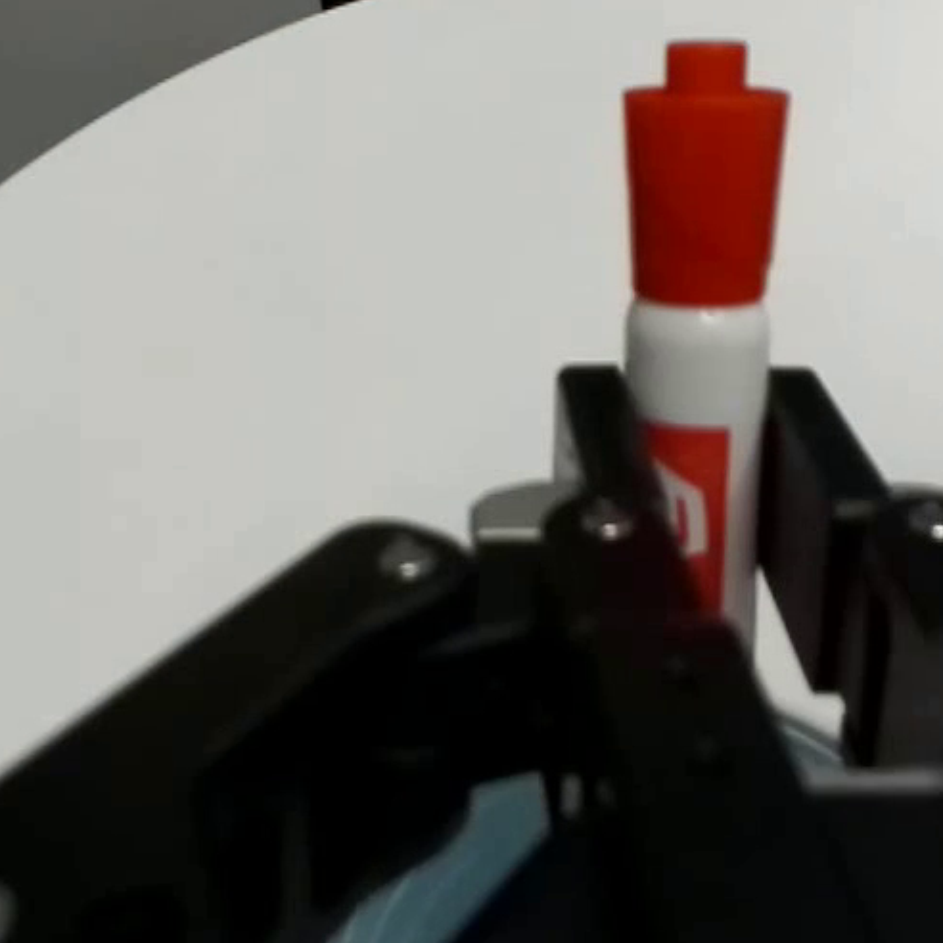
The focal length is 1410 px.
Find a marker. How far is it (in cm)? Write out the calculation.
Pixel: (702, 125)
Endpoints: (625, 343), (767, 343)
Size in the image = 767 - 625 = 142 px
Actual size ≈ 1.6 cm
Depth = focal length × actual size / size in the image = 1410 × 1.6 / 142 = 15.9 cm
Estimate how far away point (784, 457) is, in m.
0.148
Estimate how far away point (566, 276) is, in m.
0.417
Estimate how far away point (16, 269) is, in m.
0.429
